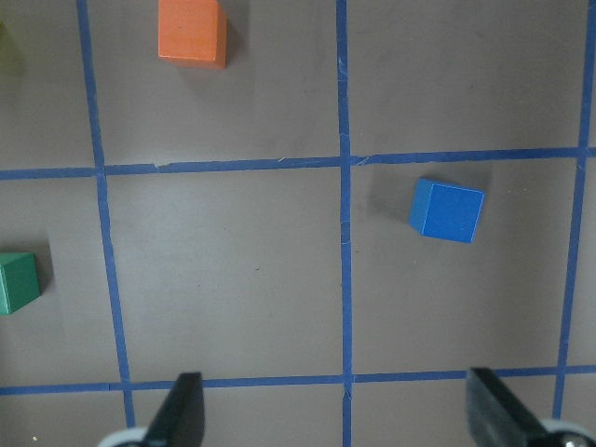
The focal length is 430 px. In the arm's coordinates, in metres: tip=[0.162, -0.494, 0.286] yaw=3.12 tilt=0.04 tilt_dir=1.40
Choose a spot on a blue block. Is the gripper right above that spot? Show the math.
Blue block: pixel (445, 209)
Going straight down, the gripper lands at: (314, 241)
Gap right in the picture ~ 0.118 m
Gap up in the picture ~ 0.038 m
Picture right, in the arm's axes = (cos(yaw), sin(yaw)) = (cos(3.12), sin(3.12)) = (-1.000, 0.022)
Picture up, in the arm's axes = (-sin(yaw), cos(yaw)) = (-0.022, -1.000)
Move = gap right * picture right + gap up * picture up = 0.118 * (-1.000, 0.022) + 0.038 * (-0.022, -1.000) = (-0.119, -0.035) m
New position = tip + move = (0.162, -0.494) + (-0.119, -0.035) = (0.043, -0.529) m
Length of the move = sqrt((-0.119)**2 + (-0.035)**2) = 0.124 m
Lined up (within 0.02 m)? 0.124 >= 0.02, so no
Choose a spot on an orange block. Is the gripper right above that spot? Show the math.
Orange block: pixel (191, 23)
Going straight down, the gripper lands at: (314, 241)
Gap right in the picture ~ -0.102 m
Gap up in the picture ~ 0.198 m
Picture right, in the arm's axes = (cos(yaw), sin(yaw)) = (cos(3.12), sin(3.12)) = (-1.000, 0.022)
Picture up, in the arm's axes = (-sin(yaw), cos(yaw)) = (-0.022, -1.000)
Move = gap right * picture right + gap up * picture up = -0.102 * (-1.000, 0.022) + 0.198 * (-0.022, -1.000) = (0.098, -0.200) m
New position = tip + move = (0.162, -0.494) + (0.098, -0.200) = (0.260, -0.694) m
Length of the move = sqrt(0.098**2 + (-0.200)**2) = 0.223 m
Lined up (within 0.02 m)? 0.223 >= 0.02, so no
